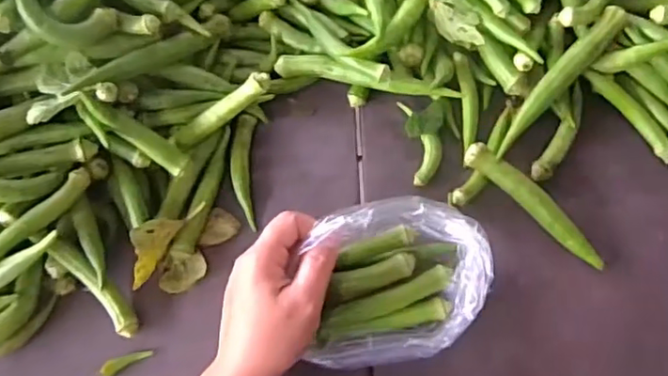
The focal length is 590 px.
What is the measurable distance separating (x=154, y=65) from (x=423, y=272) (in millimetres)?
272

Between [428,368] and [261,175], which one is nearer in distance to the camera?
[428,368]

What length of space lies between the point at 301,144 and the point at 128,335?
0.208 m

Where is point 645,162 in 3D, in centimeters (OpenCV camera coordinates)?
(27.0, -2.2, 50.5)

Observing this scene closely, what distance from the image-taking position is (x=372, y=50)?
49.2 cm

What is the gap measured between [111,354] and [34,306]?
0.071 meters

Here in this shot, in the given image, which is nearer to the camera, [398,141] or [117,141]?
[117,141]

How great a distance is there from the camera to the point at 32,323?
47.1cm

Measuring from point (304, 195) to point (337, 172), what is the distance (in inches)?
1.42

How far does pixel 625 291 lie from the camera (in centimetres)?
47.0

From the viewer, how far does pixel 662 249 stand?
477mm

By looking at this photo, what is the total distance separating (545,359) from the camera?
1.503 ft

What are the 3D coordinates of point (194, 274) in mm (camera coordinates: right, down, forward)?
(-112, 69, 486)

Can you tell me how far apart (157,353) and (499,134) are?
33.2cm

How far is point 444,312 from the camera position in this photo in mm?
444

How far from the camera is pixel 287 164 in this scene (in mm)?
516

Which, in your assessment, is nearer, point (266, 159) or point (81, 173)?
point (81, 173)

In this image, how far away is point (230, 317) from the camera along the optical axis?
41.5 centimetres

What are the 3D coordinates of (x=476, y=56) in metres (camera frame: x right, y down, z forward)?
(0.127, -0.117, 0.525)

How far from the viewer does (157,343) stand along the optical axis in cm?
47.2

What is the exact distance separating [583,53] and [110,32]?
1.258 ft
